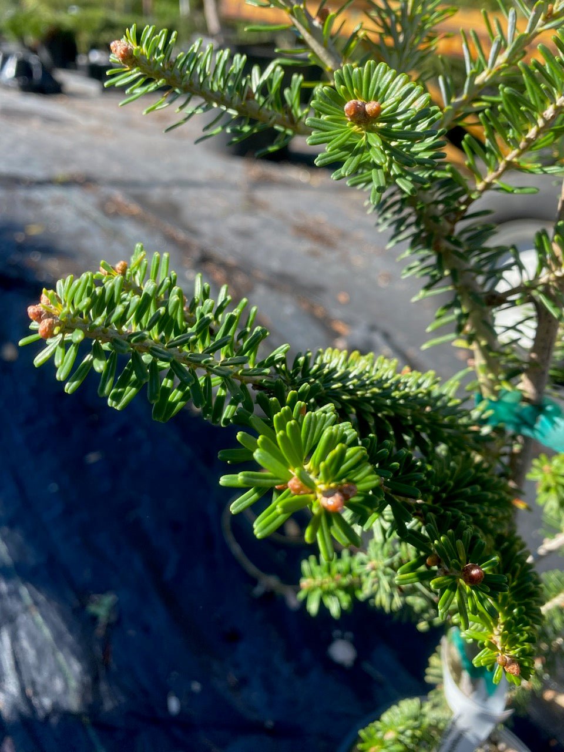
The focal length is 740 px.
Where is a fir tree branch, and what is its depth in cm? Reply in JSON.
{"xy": [201, 80], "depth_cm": 24.3}
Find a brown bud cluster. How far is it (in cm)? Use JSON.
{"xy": [43, 316], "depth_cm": 19.6}
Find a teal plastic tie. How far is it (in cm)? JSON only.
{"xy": [469, 664], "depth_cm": 31.8}
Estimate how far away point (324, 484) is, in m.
0.18
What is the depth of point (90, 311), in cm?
20.2
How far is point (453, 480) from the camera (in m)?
0.25
